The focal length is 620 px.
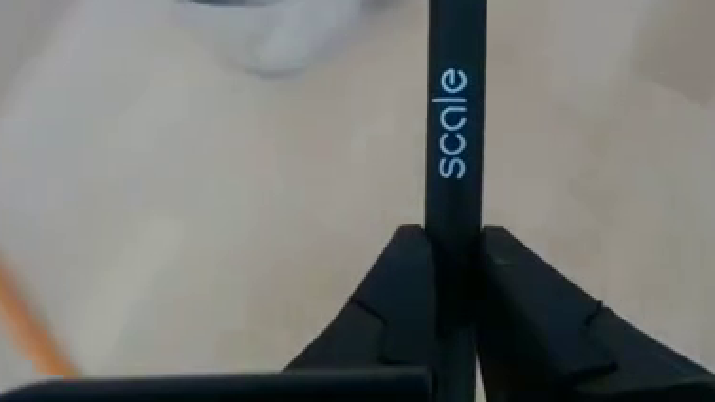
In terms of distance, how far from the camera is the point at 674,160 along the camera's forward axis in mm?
276

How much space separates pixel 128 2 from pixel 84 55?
1.22 inches

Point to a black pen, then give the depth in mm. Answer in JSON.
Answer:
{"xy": [454, 44], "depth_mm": 92}

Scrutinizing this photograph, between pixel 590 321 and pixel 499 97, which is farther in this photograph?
pixel 499 97

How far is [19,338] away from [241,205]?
10.3 centimetres

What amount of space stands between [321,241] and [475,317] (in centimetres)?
18.1

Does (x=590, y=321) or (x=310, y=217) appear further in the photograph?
(x=310, y=217)

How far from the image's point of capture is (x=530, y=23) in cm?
28.3

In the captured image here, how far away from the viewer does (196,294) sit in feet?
0.877

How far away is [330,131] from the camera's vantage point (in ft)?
0.906

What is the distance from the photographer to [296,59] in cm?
28.0

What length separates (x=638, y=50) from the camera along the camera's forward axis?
0.282 m

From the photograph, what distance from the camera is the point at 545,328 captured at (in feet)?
0.226

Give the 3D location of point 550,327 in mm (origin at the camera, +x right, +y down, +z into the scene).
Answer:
(22, 14, 69)

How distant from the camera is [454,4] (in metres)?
0.091

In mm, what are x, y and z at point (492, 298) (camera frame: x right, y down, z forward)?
(18, 13, 84)

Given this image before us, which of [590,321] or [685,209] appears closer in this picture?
[590,321]
